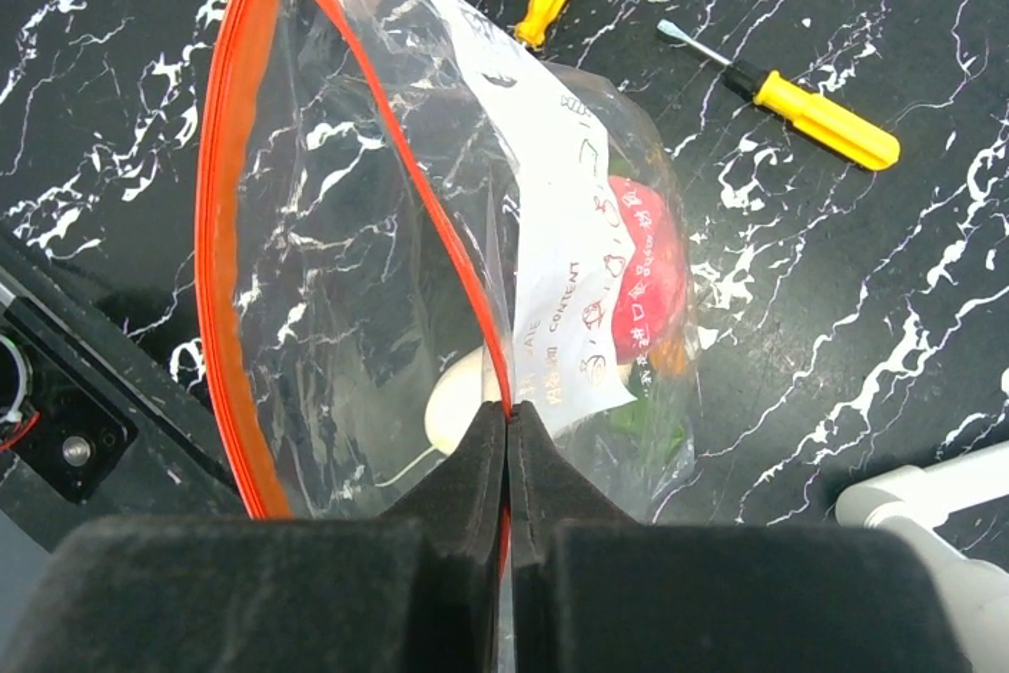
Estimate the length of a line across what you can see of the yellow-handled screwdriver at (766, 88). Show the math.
Real size ≈ 14.9 cm
Edges: (657, 28), (896, 161)
Apparent size = sqrt((896 - 657)^2 + (161 - 28)^2) = 274 px
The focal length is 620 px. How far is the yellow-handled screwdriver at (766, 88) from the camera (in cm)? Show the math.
Depth = focal length * real size / apparent size = 620 * 14.9 / 274 = 33.7 cm
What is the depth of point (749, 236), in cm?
35.5
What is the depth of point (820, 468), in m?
0.36
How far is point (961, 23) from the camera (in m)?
0.33
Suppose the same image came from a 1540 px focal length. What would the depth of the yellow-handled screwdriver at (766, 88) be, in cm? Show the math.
Depth = focal length * real size / apparent size = 1540 * 14.9 / 274 = 83.7 cm
